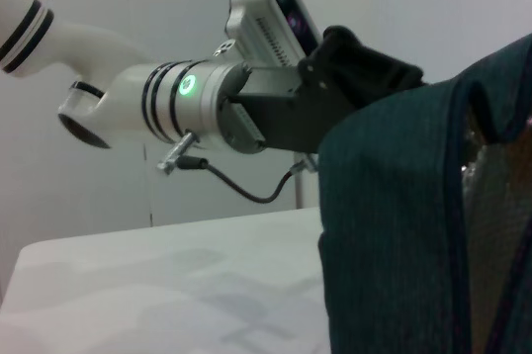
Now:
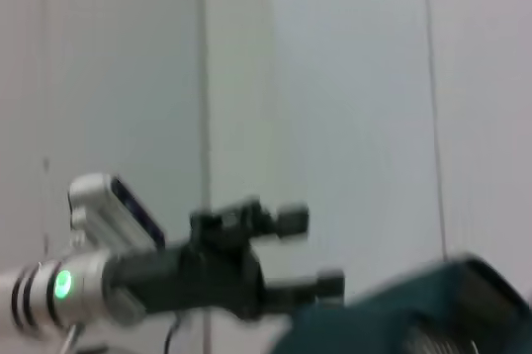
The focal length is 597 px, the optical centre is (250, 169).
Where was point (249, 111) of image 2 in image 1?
out of view
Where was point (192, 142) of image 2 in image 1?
out of view
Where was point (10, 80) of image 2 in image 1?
out of view
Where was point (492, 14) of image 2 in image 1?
out of view
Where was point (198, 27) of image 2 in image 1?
out of view
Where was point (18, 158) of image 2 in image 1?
out of view
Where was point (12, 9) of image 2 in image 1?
out of view
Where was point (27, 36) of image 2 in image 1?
out of view
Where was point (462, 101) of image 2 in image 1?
out of view
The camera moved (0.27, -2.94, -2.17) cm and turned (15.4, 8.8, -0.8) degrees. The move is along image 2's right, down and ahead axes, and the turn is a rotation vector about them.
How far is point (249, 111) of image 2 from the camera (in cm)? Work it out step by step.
Same point in image 1: out of view, so can't triangulate
Depth by eye ~ 115.3 cm
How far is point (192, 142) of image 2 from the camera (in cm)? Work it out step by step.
Same point in image 1: out of view, so can't triangulate
Depth by eye ~ 140.2 cm
